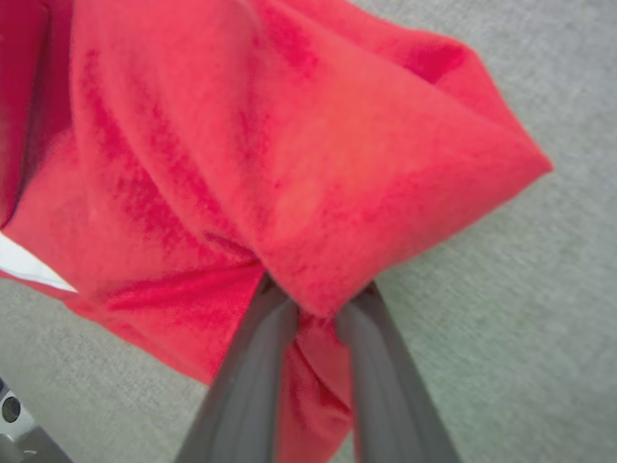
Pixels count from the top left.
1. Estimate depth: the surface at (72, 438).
150mm
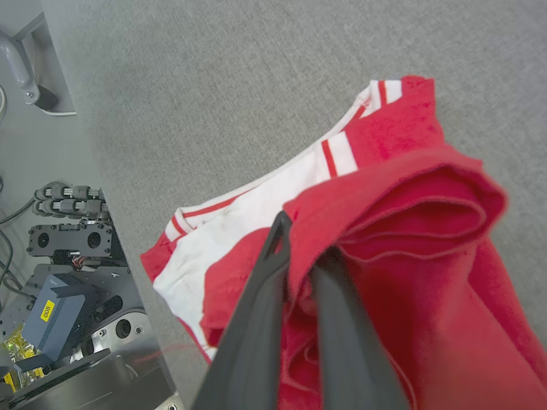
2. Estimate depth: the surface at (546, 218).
119mm
